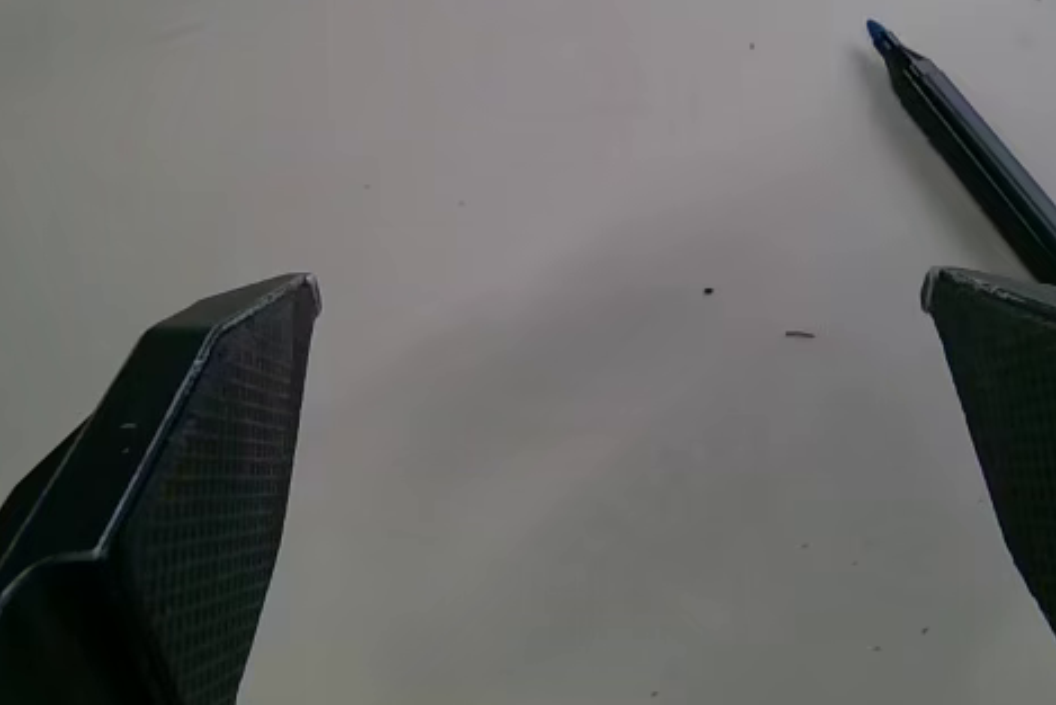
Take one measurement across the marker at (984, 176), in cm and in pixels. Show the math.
True size ≈ 1.2 cm
Edges: (969, 189), (1012, 153)
Size in pixels = √((1012 - 969)² + (189 - 153)²) = 56 px
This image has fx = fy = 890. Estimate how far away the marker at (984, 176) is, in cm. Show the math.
Distance from the camera = focal length · true size / size in pixels = 890 · 1.2 / 56 = 19.1 cm
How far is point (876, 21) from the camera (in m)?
0.213
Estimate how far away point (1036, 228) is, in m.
0.174
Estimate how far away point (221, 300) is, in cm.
8.9
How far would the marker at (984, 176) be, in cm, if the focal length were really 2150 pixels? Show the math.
Distance from the camera = focal length · true size / size in pixels = 2150 · 1.2 / 56 = 46.1 cm
